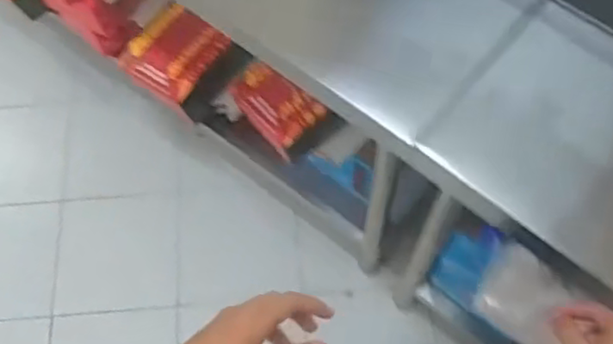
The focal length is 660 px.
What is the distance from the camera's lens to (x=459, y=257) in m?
1.12

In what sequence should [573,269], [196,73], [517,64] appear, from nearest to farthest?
[573,269] < [517,64] < [196,73]

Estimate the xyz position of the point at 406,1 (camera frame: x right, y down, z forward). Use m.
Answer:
(0.162, -0.276, 1.060)

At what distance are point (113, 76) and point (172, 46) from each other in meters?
0.32

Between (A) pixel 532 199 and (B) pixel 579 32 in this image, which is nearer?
(B) pixel 579 32

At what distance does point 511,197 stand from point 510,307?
185mm

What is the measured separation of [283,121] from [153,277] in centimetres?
76.4

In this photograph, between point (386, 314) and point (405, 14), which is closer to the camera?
point (405, 14)

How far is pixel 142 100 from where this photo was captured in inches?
69.20

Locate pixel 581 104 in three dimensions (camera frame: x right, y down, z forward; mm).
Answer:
(419, -103, 998)

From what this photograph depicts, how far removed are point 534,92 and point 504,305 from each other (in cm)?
33.4

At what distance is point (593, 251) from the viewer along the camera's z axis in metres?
1.05

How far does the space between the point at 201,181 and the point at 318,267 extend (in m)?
0.40

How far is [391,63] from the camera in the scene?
1094mm

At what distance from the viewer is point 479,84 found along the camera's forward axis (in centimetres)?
102.6

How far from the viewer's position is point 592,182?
103.1 cm

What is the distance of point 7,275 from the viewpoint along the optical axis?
1772mm

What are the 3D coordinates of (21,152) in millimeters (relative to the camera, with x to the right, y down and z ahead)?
(-800, -54, 1845)

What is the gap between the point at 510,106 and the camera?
1035 millimetres

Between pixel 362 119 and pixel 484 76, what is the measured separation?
20.8 centimetres

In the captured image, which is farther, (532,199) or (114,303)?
(114,303)

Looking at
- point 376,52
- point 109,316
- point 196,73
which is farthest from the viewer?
point 109,316

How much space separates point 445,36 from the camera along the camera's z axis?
1.04m
